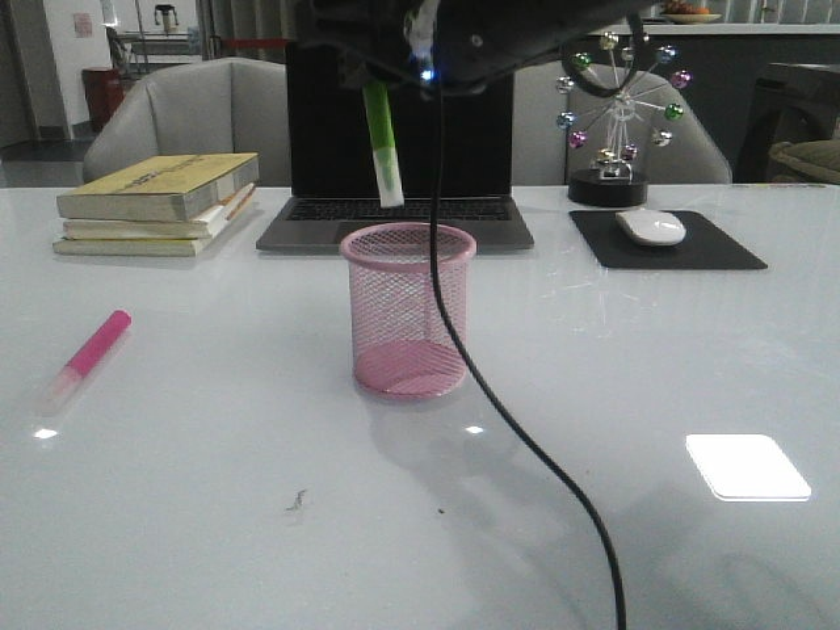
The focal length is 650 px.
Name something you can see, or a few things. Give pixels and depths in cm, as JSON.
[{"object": "pink highlighter pen", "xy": [114, 326], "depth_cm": 51.2}, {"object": "white computer mouse", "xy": [643, 226], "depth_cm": 70.3}, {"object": "middle cream book", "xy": [204, 226], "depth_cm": 69.7}, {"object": "yellow top book", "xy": [131, 188], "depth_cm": 74.5}, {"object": "bottom yellow-edged book", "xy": [93, 246], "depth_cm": 69.6}]
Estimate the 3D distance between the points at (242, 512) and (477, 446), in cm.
14.0
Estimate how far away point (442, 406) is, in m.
0.432
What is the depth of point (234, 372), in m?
0.475
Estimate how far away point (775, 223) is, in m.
0.799
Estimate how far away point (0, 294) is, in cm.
61.1
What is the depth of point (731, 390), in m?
0.446
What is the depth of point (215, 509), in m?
0.342
